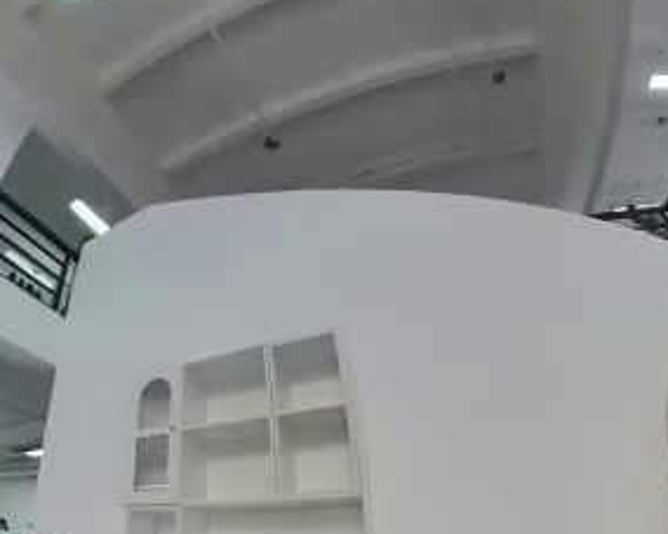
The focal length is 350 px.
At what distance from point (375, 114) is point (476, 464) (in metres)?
4.723

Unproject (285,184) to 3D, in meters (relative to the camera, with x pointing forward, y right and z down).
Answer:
(5.511, -0.652, -1.206)

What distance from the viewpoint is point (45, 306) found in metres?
2.011

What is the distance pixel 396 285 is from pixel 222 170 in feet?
13.471

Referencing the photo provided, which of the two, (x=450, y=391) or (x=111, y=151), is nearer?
(x=450, y=391)

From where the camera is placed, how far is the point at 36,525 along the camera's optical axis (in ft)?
3.697

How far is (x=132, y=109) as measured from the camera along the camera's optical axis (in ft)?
14.275

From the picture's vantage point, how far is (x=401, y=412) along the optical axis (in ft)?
4.465

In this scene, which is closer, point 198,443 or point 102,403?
point 198,443

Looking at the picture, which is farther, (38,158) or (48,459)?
(38,158)

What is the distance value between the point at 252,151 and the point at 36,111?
2.794 metres

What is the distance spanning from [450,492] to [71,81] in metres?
5.169

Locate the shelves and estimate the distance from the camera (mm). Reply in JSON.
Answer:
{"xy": [241, 457], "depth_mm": 1327}

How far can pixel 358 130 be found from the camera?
5227 millimetres

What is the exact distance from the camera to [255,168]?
5238mm

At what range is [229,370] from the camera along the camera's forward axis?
1493 millimetres

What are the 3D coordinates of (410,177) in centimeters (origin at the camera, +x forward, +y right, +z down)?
(565.2, 110.0, -127.1)

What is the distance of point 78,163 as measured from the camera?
336.0 cm
